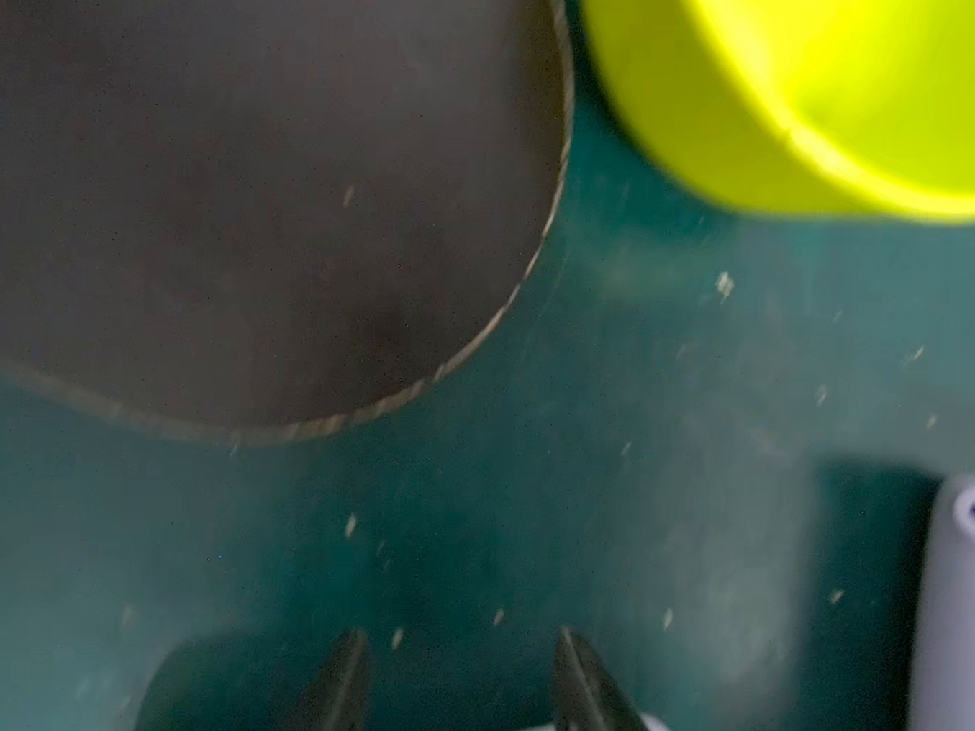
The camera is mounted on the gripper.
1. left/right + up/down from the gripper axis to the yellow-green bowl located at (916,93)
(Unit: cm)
The gripper should go 10.0 centimetres to the right and 9.4 centimetres up.
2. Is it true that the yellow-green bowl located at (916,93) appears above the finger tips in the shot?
Yes.
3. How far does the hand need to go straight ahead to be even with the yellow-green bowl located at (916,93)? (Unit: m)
Close to 0.059 metres.
